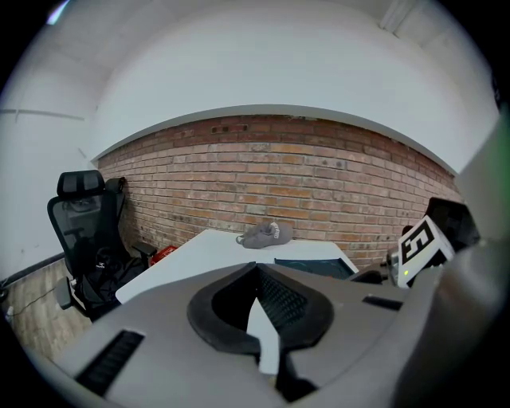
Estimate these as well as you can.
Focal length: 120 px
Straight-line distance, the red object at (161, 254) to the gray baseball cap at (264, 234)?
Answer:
The direct distance between the red object at (161, 254) and the gray baseball cap at (264, 234) works out to 79.1 centimetres.
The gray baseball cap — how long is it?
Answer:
The longest measurement of the gray baseball cap is around 29.5 centimetres.
